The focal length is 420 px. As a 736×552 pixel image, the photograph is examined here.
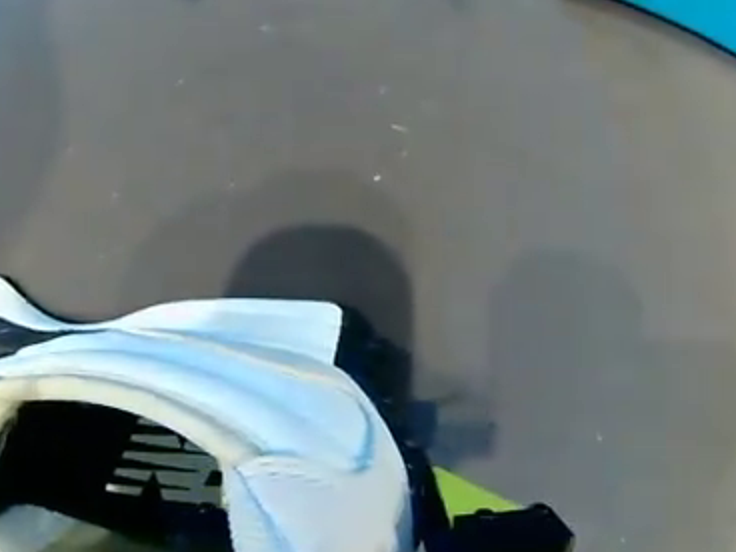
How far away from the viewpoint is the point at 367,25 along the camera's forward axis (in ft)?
0.509

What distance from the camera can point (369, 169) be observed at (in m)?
0.156

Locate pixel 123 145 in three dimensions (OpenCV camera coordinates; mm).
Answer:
(-99, -56, 145)

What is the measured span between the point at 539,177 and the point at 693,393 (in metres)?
0.150

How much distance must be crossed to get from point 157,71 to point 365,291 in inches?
5.04

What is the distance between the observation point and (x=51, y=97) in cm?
14.0

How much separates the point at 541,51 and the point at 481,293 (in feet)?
0.385

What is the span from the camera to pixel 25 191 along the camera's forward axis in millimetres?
140

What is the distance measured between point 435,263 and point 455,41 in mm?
98

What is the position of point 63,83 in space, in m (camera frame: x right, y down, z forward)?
(-0.139, -0.093, 0.141)

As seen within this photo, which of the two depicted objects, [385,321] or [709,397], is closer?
[385,321]

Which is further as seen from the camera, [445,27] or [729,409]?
[729,409]

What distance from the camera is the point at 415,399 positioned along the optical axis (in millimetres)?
158

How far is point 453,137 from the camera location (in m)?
0.159

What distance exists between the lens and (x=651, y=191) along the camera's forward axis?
0.558ft

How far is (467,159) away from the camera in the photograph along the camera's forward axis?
16.0 cm

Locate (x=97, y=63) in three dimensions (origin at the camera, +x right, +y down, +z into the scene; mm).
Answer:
(-121, -99, 143)

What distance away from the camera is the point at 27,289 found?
0.461 ft

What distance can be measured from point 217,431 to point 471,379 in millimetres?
117

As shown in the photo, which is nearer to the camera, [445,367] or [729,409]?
[445,367]

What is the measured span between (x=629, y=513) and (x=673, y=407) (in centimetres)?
6.4
